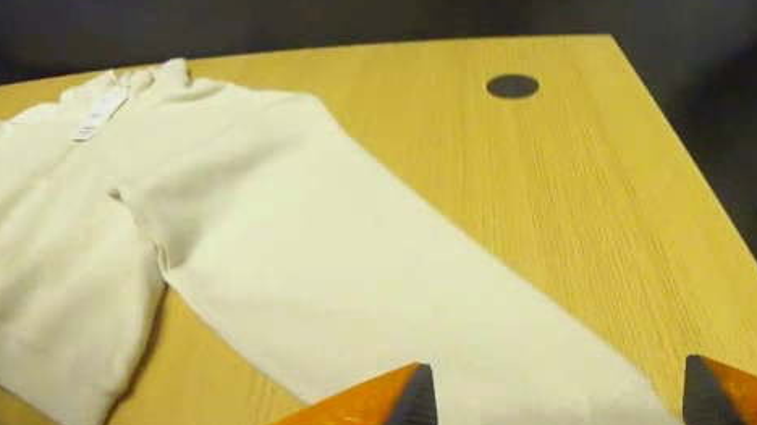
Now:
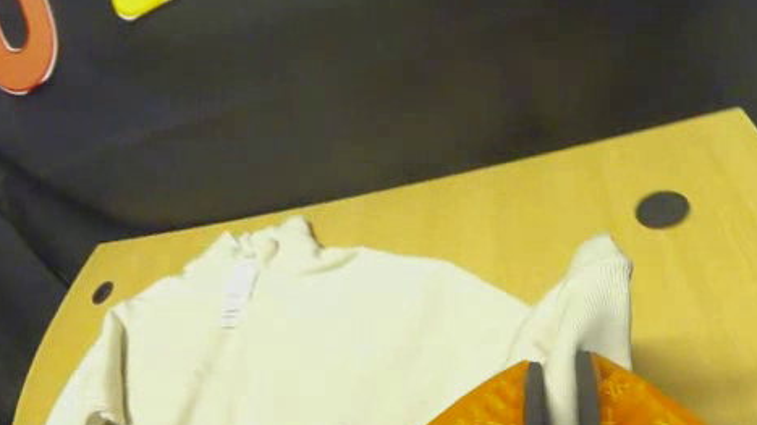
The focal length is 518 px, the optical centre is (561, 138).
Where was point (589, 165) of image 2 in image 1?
[457, 54]
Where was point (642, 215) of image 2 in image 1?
[493, 88]
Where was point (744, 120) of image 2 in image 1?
[612, 44]
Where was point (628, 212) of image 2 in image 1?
[480, 85]
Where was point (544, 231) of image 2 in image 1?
[394, 90]
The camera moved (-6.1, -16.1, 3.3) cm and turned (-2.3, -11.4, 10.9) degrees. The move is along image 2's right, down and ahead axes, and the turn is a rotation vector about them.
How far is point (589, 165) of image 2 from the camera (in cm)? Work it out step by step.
In image 1: (457, 54)
Lens distortion: too large to triangulate
Depth by eye ≈ 59.1 cm
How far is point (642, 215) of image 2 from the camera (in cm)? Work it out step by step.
In image 1: (493, 88)
Lens distortion: too large to triangulate
Depth by eye ≈ 49.7 cm
